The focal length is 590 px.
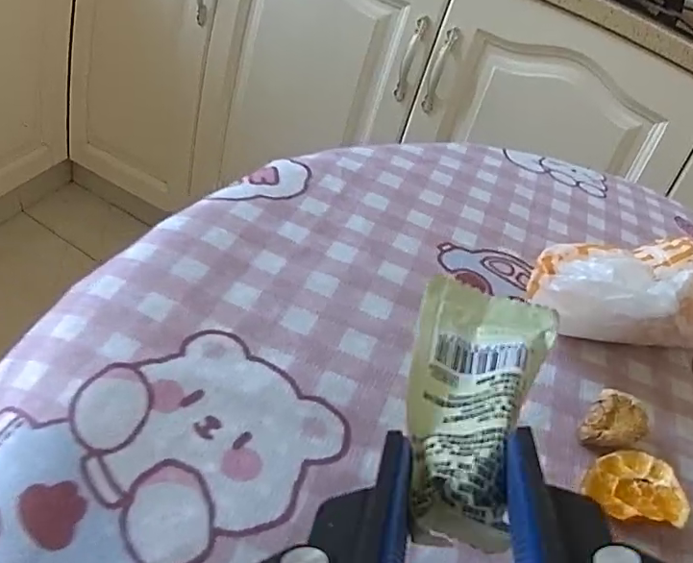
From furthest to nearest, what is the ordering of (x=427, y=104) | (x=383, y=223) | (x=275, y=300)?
(x=427, y=104), (x=383, y=223), (x=275, y=300)

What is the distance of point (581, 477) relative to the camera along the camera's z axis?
19.1 cm

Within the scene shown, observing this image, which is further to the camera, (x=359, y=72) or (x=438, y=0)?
(x=359, y=72)

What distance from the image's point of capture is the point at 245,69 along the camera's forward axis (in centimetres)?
98.8

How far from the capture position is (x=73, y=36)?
1134 mm

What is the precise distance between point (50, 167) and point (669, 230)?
1354mm

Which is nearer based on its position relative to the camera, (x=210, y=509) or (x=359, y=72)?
(x=210, y=509)

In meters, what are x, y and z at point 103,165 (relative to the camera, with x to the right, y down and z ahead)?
(-0.574, -0.267, 1.285)

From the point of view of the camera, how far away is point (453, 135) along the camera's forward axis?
2.876 ft

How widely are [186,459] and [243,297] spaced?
0.245ft

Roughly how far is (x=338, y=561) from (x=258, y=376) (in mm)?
122

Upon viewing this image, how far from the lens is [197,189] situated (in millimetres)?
1192

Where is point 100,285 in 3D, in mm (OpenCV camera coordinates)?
(-96, 1, 216)

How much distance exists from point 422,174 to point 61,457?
0.797 ft

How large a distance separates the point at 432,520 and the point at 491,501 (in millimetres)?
13

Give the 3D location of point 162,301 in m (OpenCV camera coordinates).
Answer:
(-0.069, 0.007, 0.214)

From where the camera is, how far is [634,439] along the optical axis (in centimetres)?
19.7

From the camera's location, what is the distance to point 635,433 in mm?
197

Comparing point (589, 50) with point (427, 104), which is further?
point (427, 104)

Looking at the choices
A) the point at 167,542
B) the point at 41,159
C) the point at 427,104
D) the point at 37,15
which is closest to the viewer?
the point at 167,542

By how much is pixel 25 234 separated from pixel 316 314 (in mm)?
1244

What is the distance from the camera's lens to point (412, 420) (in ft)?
0.44

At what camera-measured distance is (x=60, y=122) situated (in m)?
1.25
